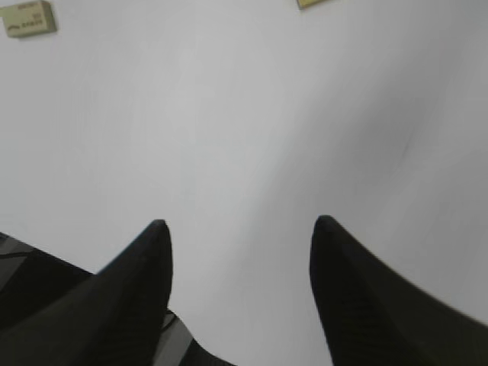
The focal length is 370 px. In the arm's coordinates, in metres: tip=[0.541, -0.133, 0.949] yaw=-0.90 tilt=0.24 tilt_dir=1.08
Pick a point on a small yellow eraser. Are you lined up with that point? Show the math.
Small yellow eraser: at (26, 19)
Spot straight below the gripper: (258, 156)
Offset right in the picture ~ -0.165 m
Offset up in the picture ~ 0.098 m
Picture right, in the arm's axes = (cos(yaw), sin(yaw)) = (cos(-0.90), sin(-0.90)) = (0.622, -0.783)
Picture up, in the arm's axes = (-sin(yaw), cos(yaw)) = (0.783, 0.622)
Move = offset right * picture right + offset up * picture up = -0.165 * (0.622, -0.783) + 0.098 * (0.783, 0.622) = (-0.026, 0.190) m
Target = tip + move = (0.541, -0.133) + (-0.026, 0.190) = (0.515, 0.057) m
Length of the move = sqrt((-0.026)**2 + 0.190**2) = 0.192 m
Lined up (within 0.02 m)? 0.192 >= 0.02, so no
